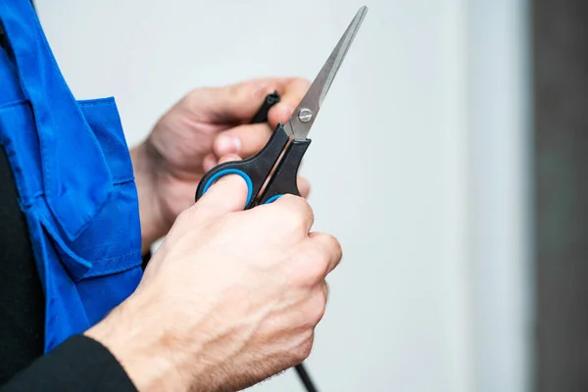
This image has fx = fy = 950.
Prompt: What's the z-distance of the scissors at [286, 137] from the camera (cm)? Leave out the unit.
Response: 60.7

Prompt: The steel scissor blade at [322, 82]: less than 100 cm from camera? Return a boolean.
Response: true

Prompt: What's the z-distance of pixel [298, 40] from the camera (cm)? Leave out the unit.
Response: 89.1

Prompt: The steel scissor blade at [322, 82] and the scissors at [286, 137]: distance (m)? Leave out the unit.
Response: 0.042

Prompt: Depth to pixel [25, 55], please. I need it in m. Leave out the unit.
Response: 0.570

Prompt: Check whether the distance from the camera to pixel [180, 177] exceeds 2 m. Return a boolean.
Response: false

